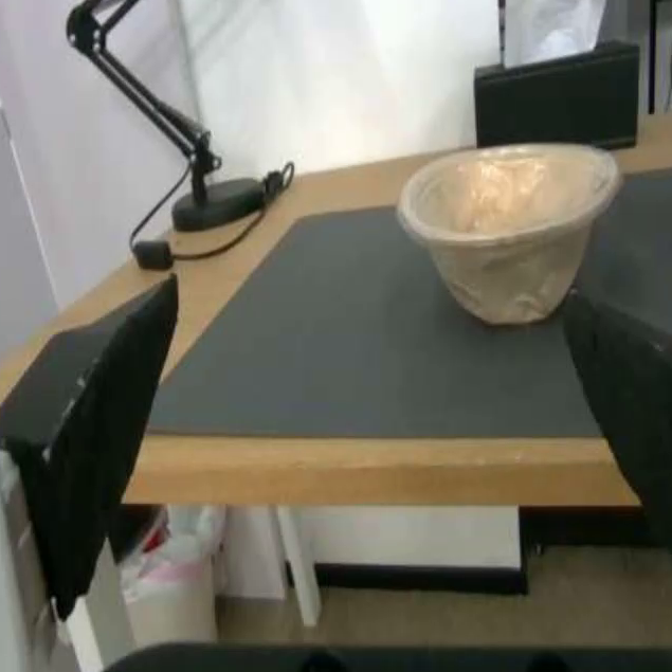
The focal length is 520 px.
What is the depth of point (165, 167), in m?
0.968
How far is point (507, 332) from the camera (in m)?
0.361
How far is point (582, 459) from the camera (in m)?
0.260
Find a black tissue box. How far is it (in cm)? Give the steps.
Position in the image: (578, 98)
Edges: (474, 95), (638, 95)
Apparent size = 638 - 474 = 164 px
Real size: about 19.8 cm
Distance from the camera = focal length * real size / apparent size = 520 * 19.8 / 164 = 62.8 cm
